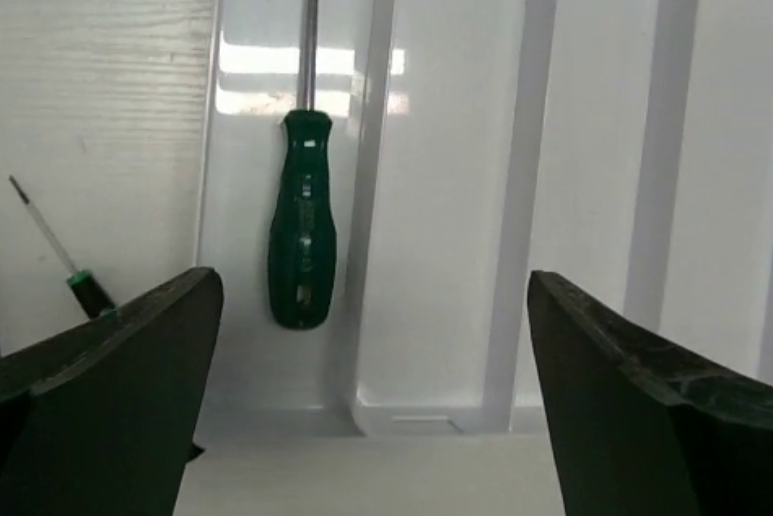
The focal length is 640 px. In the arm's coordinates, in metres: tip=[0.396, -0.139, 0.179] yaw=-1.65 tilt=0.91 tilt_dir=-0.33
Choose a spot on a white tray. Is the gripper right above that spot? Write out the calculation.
White tray: at (560, 88)
Going straight down, the gripper lands at: (291, 246)
Offset right in the image: about 0.144 m
Offset up in the image: about 0.079 m
Image right, in the arm's axes = (cos(yaw), sin(yaw)) = (cos(-1.65), sin(-1.65)) = (-0.079, -0.997)
Image up, in the arm's axes = (-sin(yaw), cos(yaw)) = (0.997, -0.079)
Move = offset right * image right + offset up * image up = 0.144 * (-0.079, -0.997) + 0.079 * (0.997, -0.079) = (0.067, -0.150) m
Target = tip + move = (0.396, -0.139) + (0.067, -0.150) = (0.463, -0.289) m
Length of the move = sqrt(0.067^2 + (-0.150)^2) = 0.164 m
Lined up (within 0.02 m)? 0.164 >= 0.02, so no
